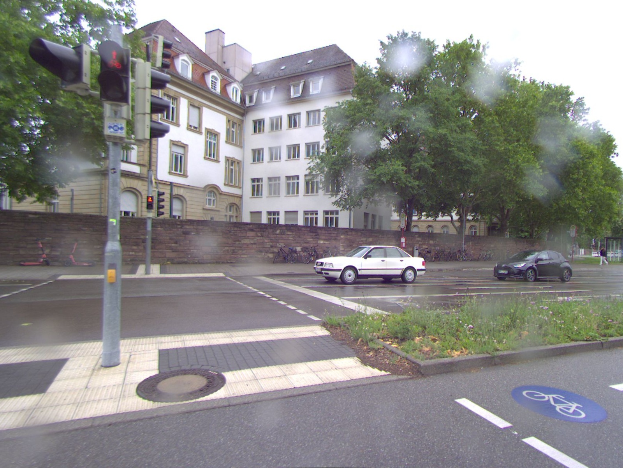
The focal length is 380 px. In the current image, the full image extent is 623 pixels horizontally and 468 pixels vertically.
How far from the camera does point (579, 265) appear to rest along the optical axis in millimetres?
29556

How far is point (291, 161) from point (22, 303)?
3307 cm

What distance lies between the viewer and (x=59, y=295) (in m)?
9.06

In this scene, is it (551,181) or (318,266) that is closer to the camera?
(318,266)

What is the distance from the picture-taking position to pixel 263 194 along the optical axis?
1622 inches

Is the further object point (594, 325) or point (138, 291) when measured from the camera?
point (138, 291)

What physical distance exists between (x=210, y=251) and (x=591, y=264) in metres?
30.2

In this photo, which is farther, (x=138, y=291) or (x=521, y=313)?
(x=138, y=291)

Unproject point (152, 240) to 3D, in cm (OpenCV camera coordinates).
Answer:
(-799, 33, 1979)

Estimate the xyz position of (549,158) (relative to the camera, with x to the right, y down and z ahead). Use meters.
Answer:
(20.19, -6.10, 31.62)

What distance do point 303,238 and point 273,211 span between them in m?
21.7

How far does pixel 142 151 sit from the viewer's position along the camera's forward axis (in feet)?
108

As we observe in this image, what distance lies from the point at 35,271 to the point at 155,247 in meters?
5.48

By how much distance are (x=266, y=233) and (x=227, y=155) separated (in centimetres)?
2117

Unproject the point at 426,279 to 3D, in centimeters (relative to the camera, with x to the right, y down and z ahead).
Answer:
(450, 173, 1477)

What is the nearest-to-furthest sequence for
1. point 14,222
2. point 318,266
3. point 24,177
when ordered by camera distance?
point 318,266, point 14,222, point 24,177

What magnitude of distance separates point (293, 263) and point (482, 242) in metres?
22.2

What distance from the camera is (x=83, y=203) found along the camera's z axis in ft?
102

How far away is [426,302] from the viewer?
646 centimetres

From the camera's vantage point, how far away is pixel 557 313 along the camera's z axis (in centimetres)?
617

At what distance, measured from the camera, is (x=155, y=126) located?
14.2 ft

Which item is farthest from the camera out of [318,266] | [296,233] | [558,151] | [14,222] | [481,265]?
[558,151]

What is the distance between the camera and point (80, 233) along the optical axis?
60.1 feet
